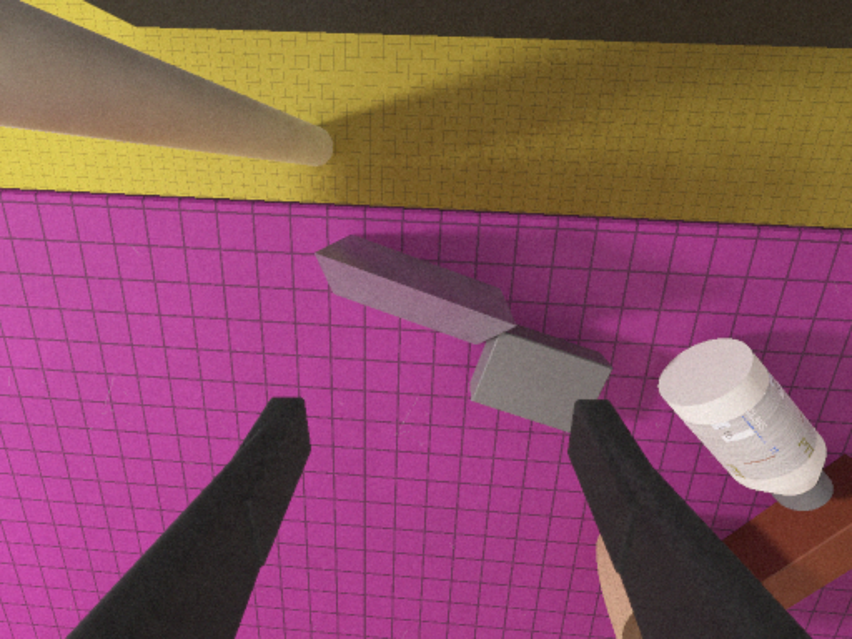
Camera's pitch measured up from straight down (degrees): 18
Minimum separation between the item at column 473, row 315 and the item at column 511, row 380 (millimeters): 4
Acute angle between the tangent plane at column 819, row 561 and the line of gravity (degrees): 90
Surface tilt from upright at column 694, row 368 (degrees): 0
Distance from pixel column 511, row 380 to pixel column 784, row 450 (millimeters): 142
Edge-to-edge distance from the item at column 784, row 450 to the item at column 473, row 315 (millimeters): 106
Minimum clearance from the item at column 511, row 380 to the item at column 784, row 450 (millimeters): 34
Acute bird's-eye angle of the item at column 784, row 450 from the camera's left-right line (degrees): 46
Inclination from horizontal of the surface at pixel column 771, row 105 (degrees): 0
